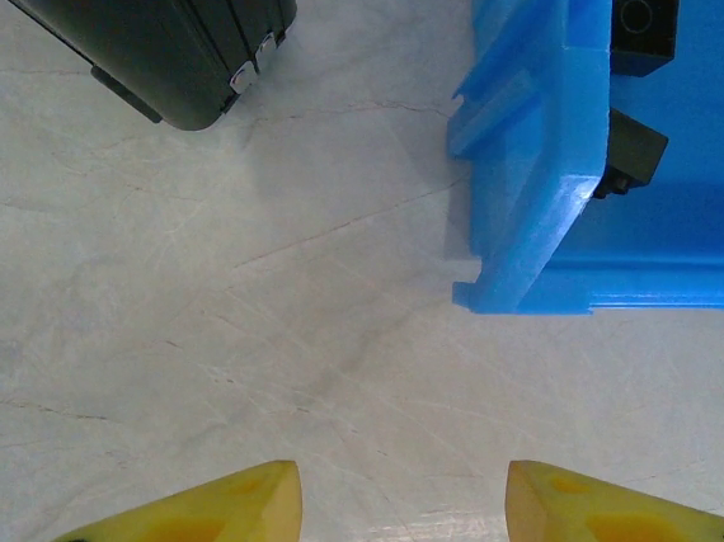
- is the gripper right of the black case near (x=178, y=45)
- yes
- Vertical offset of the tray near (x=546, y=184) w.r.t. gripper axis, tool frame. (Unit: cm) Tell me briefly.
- It's 4.8 cm up.
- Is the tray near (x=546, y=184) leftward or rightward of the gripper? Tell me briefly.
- Right, as far as I can tell.
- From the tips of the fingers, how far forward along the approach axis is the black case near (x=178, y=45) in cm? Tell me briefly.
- 7.3 cm more.
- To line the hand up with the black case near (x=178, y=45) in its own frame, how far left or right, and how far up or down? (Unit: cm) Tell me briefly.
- It's 5.6 cm left and 7.6 cm up.
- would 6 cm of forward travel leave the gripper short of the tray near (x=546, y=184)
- no
